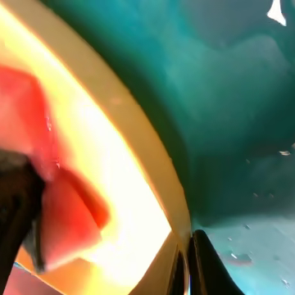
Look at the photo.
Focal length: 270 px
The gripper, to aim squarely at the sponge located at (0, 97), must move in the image up.
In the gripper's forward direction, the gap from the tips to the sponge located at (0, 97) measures 0.021 metres.
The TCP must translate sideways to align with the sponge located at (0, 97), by 0.066 metres left.
